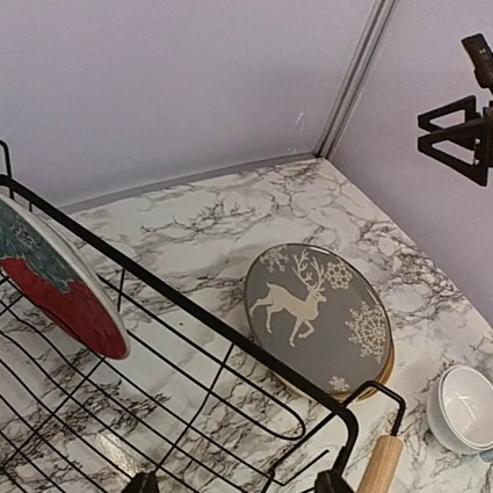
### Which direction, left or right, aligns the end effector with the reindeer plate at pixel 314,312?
Right!

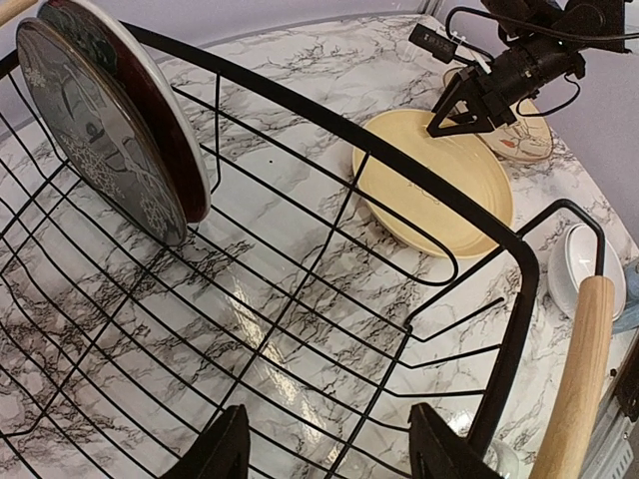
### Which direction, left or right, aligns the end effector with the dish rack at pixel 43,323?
Left!

